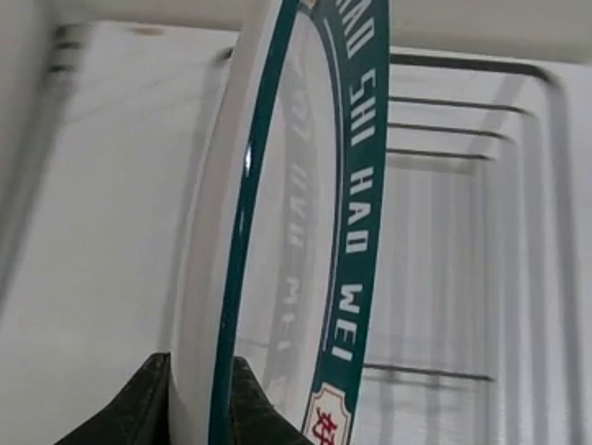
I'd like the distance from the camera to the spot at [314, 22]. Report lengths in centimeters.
18.8 centimeters

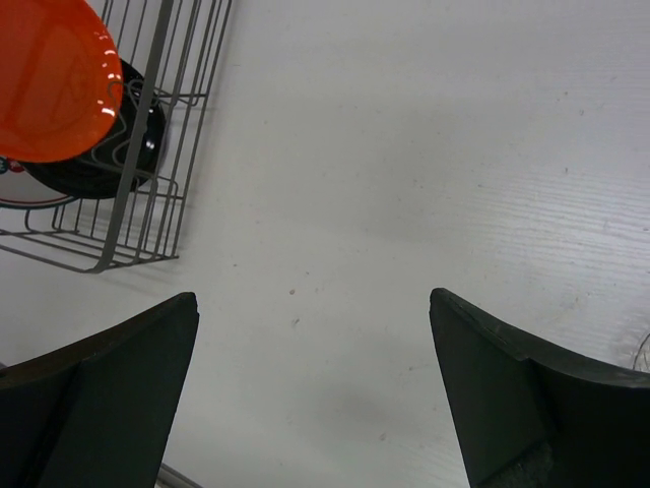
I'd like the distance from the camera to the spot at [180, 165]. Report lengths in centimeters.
44.4 centimeters

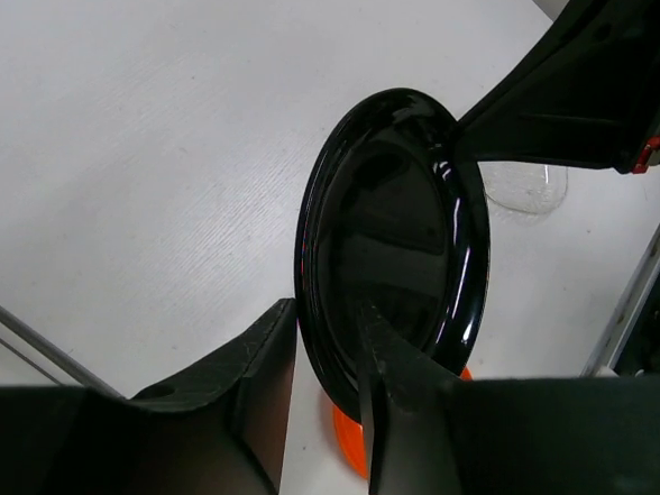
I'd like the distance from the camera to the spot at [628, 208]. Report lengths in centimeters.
57.5 centimeters

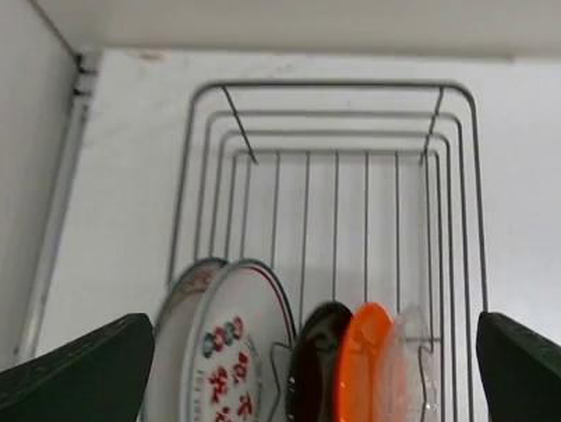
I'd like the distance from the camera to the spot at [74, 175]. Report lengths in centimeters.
62.3 centimeters

